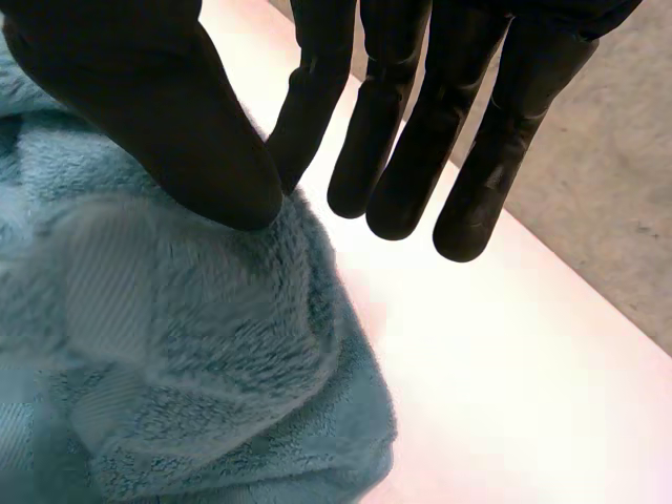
**Compute the depth of the spot at (655, 393) in camera coordinates. Answer in cm.**
It's 49.0 cm away.

**Say whether the spot at (605, 254) is located less than 40 cm from the camera that shot this. Write 1 for yes and 0 for no.**
0

**I'd like to know how much farther the spot at (543, 143) is than the spot at (318, 172) from where the camera is. Answer in cm.**
Estimated 17.4 cm.

**What's the depth to the spot at (630, 140) in cm?**
Approximately 55.7 cm.

